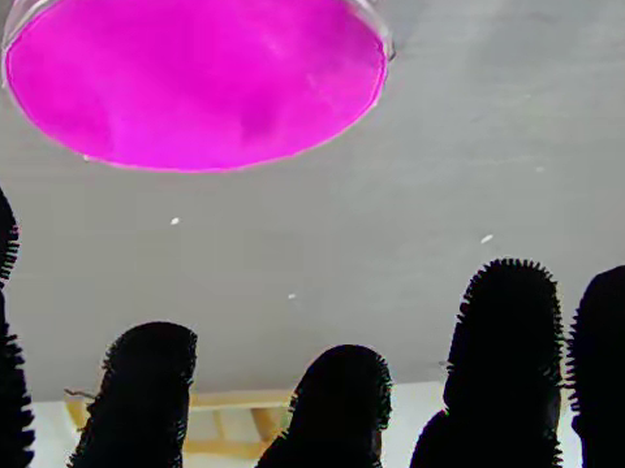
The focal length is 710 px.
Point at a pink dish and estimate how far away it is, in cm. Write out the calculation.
Location: (194, 44)
Endpoints: (4, 34), (388, 34)
Size in the image = 388 - 4 = 384 px
True size ~ 8.4 cm
Distance = focal length * true size / size in the image = 710 * 8.4 / 384 = 15.5 cm
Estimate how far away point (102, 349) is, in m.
0.509
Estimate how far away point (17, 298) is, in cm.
38.4
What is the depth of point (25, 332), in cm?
45.0
